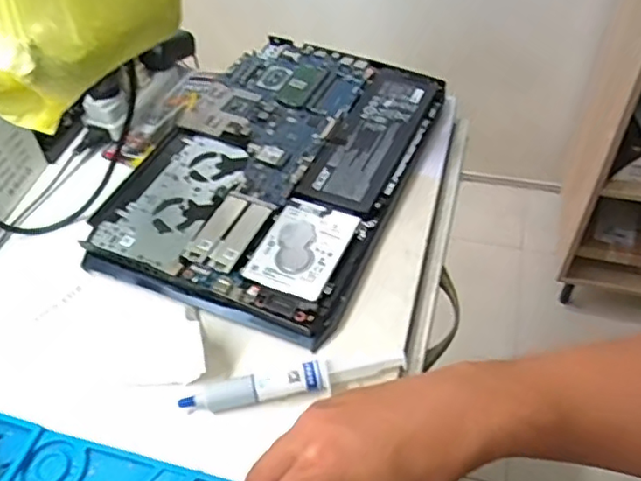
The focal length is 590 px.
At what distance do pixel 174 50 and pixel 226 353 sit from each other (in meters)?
0.44

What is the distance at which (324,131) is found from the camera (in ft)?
2.04

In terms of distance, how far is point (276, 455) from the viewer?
1.142ft

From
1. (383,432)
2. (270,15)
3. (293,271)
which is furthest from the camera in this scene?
(270,15)

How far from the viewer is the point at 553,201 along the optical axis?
1570 millimetres

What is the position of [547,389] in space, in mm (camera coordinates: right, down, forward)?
(133, 87, 346)

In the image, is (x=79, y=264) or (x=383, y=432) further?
(x=79, y=264)

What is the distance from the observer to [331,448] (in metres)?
0.32

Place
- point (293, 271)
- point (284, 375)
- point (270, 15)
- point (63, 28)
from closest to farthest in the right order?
point (63, 28) → point (284, 375) → point (293, 271) → point (270, 15)

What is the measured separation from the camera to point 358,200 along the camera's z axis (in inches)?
21.65

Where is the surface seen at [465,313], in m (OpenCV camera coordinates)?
(0.379, 0.191, 1.552)

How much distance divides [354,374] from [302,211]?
0.16 metres

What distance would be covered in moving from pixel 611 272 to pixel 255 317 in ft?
3.33

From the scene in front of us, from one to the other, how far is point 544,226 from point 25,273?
1.33 m

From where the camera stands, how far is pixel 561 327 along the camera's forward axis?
1.52 metres

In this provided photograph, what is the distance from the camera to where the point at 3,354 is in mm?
515

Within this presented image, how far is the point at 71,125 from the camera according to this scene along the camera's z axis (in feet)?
2.28

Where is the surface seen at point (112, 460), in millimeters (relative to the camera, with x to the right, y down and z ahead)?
(-148, 157, 423)

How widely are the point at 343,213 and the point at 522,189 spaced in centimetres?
116.8

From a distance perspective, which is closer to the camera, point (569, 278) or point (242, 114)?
point (242, 114)

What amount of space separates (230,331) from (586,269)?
3.283 feet

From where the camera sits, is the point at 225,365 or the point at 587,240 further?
the point at 587,240

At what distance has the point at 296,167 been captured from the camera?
589 millimetres
